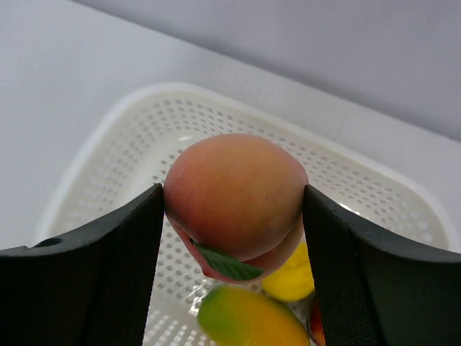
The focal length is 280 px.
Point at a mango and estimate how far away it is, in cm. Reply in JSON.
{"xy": [238, 316], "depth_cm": 23.9}
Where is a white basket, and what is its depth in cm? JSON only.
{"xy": [130, 153], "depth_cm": 30.6}
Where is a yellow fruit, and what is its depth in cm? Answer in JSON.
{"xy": [290, 284], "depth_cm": 24.5}
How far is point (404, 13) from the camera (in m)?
0.26
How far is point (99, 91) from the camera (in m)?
0.37
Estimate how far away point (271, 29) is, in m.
0.34
